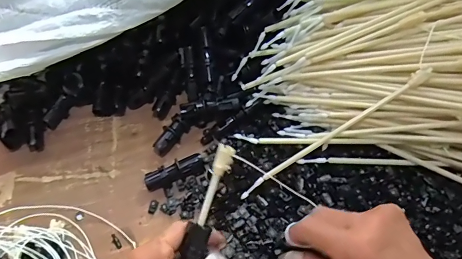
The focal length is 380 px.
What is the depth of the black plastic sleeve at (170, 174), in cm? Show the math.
Edges: (145, 184), (203, 160)
Real span ≈ 7.0 cm
Apparent span = √((203 − 145)² + (184 − 160)²) = 63 px
Distance = focal length × real span ÷ apparent span = 380 × 7.0 ÷ 63 = 42.2 cm
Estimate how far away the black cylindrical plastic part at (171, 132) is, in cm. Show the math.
Edges: (184, 118), (155, 152)
Real span ≈ 5.2 cm
Apparent span = √((184 − 155)² + (152 − 118)²) = 45 px
Distance = focal length × real span ÷ apparent span = 380 × 5.2 ÷ 45 = 43.9 cm
